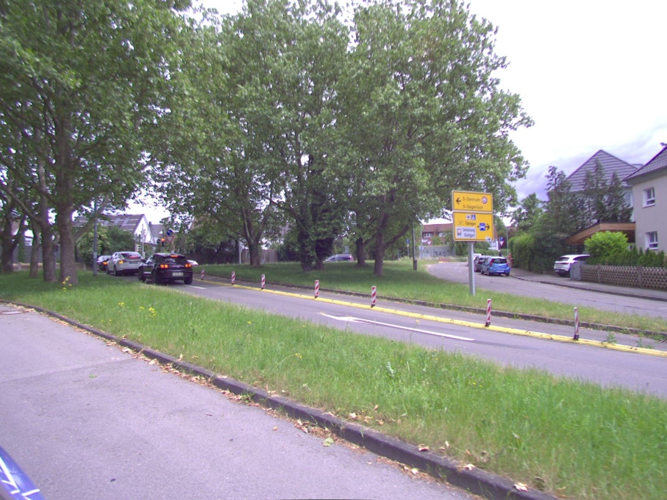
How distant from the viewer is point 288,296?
16.6 meters

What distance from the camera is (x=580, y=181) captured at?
37.9m

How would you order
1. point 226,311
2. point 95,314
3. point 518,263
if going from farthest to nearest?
point 518,263 → point 226,311 → point 95,314

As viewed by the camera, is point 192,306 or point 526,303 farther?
point 526,303

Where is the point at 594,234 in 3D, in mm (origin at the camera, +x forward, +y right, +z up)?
(27116, 16816, 954)

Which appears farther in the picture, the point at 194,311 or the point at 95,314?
the point at 194,311

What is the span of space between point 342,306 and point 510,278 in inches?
860

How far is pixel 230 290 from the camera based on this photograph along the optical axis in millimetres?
18944

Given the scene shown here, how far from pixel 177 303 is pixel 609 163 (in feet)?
131

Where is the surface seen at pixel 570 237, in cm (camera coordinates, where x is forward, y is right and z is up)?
(3271, 1845, 96)

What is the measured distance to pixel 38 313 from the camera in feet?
33.5

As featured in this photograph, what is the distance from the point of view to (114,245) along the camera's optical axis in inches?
2396

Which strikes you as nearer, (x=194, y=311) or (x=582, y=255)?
(x=194, y=311)

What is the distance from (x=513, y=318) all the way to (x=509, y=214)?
1365 cm

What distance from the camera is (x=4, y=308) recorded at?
11.4 metres

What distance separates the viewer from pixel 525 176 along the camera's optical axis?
2531 centimetres

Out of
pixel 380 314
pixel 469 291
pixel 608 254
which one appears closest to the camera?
pixel 380 314

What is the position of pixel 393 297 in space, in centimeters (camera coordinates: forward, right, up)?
(1619, 233, -180)

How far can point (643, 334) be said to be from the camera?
9.87 meters

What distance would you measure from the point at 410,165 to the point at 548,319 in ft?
44.2

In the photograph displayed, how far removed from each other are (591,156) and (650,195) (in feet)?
40.5

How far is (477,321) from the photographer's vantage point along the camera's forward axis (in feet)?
36.8

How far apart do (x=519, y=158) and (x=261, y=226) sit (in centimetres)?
2099
